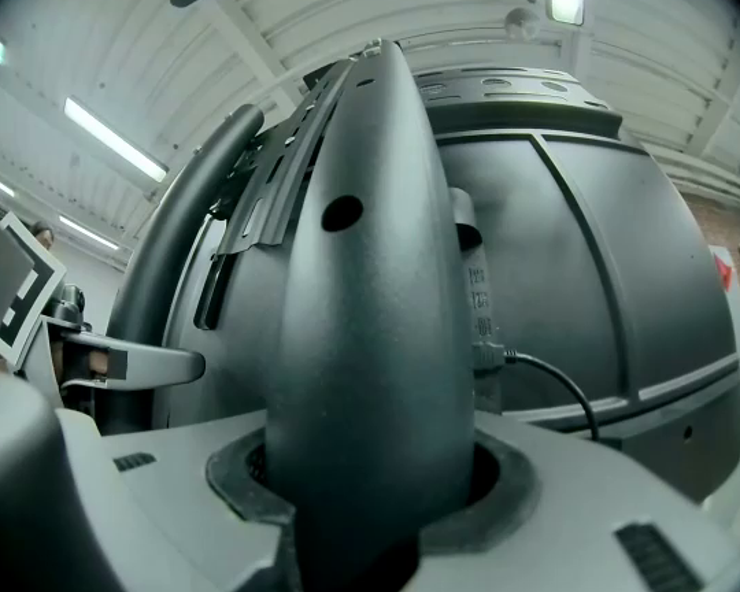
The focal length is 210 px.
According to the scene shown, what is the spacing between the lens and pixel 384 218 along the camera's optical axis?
69 millimetres

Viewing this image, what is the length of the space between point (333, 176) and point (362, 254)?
4.3cm

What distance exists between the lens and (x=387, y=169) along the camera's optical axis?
75mm

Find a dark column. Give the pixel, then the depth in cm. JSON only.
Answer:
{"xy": [369, 356], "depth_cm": 5.8}

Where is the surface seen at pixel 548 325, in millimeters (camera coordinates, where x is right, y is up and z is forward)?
(164, -26, 155)

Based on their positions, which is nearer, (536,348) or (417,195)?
(417,195)

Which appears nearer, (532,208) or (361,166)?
(361,166)

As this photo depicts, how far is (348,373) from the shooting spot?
0.189 ft

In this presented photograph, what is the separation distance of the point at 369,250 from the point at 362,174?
0.115ft

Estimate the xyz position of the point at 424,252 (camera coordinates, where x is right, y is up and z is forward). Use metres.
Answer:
(0.018, 0.014, 0.067)

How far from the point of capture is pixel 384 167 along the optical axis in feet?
0.25

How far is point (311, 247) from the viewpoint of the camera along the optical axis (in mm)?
73

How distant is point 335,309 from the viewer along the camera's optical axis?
0.206 feet

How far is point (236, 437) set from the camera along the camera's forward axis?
2.39 inches

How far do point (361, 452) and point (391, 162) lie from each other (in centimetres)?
10.4

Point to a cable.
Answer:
(570,381)

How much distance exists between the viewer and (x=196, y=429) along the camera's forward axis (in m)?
0.06

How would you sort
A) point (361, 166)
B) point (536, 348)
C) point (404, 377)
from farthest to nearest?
point (536, 348) → point (361, 166) → point (404, 377)
